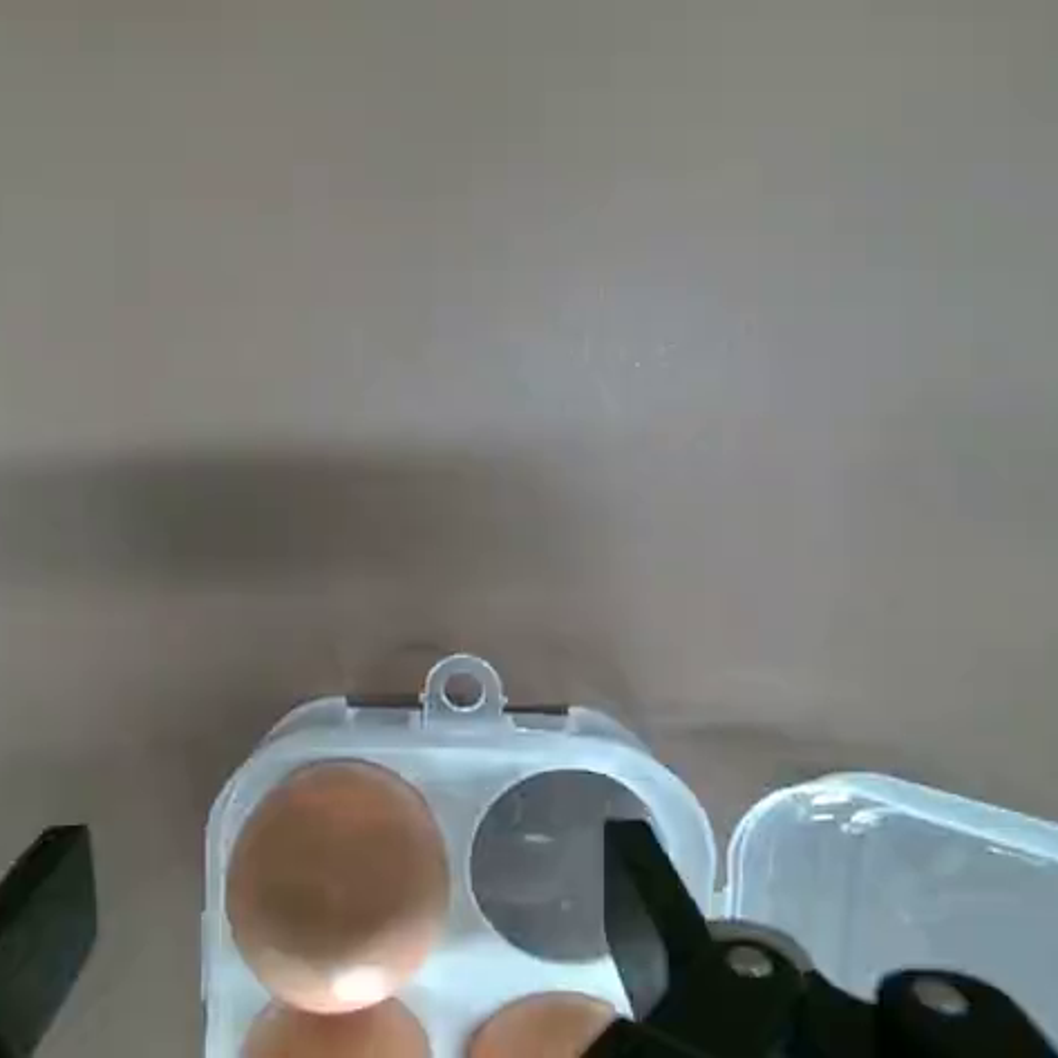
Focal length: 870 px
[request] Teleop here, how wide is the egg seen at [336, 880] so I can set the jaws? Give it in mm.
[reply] 42 mm
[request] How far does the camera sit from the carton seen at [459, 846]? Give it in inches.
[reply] 7.1 in
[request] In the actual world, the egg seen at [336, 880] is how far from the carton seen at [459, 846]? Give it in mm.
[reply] 32 mm
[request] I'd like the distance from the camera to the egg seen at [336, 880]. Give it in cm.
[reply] 15.8 cm
